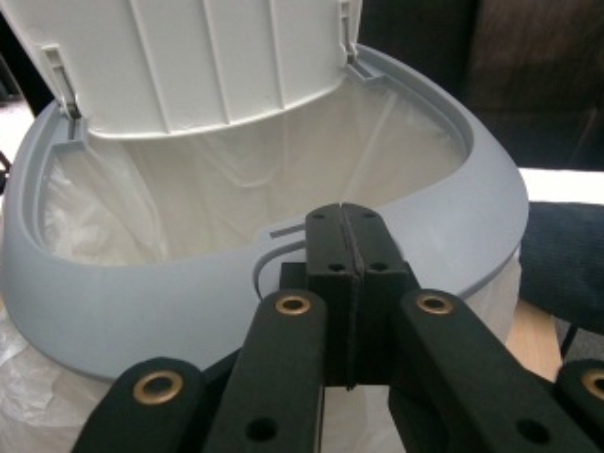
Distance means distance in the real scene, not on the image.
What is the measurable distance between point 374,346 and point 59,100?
18.8 centimetres

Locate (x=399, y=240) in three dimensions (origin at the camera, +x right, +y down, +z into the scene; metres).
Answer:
(0.028, 0.004, 0.118)

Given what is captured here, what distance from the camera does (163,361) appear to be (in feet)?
0.203

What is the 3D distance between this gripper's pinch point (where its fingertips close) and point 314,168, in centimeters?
16.8

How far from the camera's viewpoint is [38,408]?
10.7cm

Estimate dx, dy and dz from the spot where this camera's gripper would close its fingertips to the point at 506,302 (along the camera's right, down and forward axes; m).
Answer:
(0.056, 0.022, 0.020)

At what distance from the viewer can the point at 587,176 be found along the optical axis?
1.206 m

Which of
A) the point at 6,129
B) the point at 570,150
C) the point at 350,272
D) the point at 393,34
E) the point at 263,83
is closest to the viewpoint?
the point at 350,272

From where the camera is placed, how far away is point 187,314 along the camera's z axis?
0.340 feet

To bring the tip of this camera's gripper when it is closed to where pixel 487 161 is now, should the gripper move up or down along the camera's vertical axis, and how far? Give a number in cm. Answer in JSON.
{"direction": "up", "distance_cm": 2.5}

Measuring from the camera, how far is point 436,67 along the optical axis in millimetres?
1107

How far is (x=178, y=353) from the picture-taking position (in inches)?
3.84

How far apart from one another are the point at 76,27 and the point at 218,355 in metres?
0.168

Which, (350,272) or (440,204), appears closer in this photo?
(350,272)

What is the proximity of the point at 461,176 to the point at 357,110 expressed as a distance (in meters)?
0.111

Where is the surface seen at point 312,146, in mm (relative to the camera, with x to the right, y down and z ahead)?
(7, -51, 264)

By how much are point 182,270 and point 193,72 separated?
136mm

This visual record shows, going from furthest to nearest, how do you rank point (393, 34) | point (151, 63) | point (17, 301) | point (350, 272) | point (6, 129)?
point (6, 129), point (393, 34), point (151, 63), point (17, 301), point (350, 272)

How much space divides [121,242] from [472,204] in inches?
7.37

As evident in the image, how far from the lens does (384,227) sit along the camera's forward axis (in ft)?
0.346

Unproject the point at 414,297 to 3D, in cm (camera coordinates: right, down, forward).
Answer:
(2.0, 1.3, 7.5)

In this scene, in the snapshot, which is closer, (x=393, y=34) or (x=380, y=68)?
(x=380, y=68)

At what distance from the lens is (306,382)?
5.6 centimetres

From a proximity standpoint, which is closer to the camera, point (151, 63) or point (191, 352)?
point (191, 352)

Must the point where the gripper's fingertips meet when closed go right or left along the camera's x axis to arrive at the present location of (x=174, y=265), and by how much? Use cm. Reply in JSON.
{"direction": "left", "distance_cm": 4.5}

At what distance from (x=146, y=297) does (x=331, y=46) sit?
17.6cm

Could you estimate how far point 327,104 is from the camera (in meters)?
0.242
